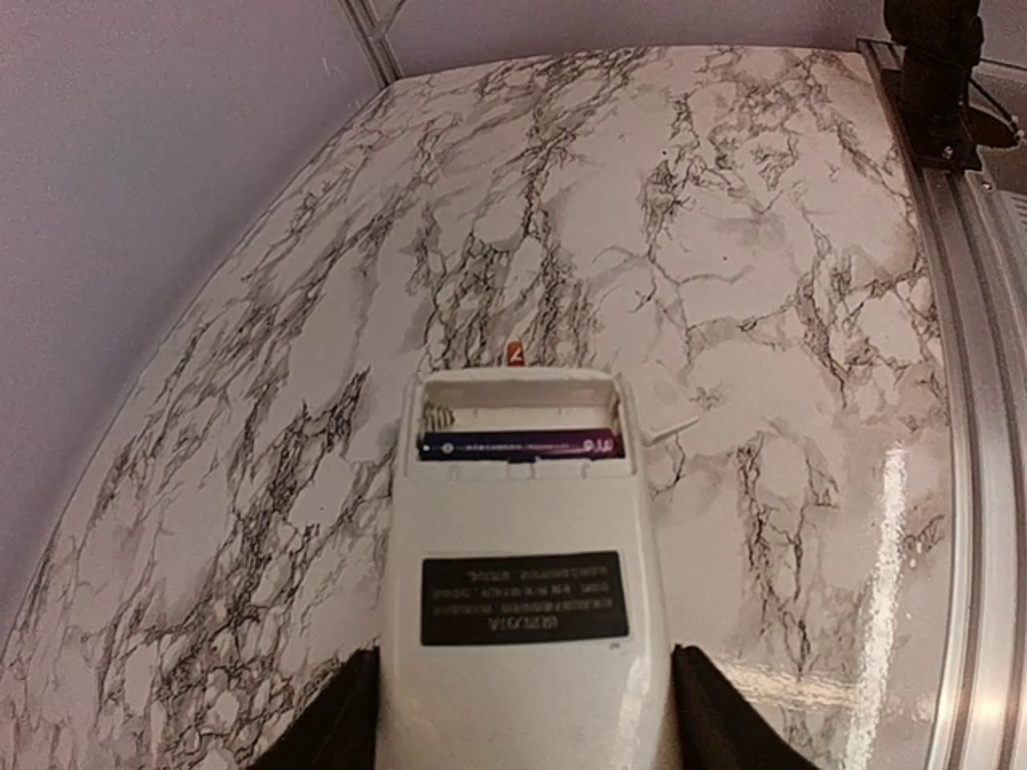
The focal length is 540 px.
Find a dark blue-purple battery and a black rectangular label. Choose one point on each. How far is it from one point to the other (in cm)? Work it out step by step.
Dark blue-purple battery: at (586, 441), depth: about 12.0 cm
Black rectangular label: at (504, 600), depth: about 9.2 cm
Gap in the image plane: about 3.1 cm
Depth gap = 12.0 - 9.2 = 2.8 cm
Straight-line distance = sqrt(gap in the image plane^2 + depth gap^2) = sqrt(3.1^2 + 2.8^2) = 4.2 cm
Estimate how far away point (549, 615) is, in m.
0.090
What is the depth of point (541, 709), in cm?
8.0
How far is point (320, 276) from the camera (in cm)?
48.0
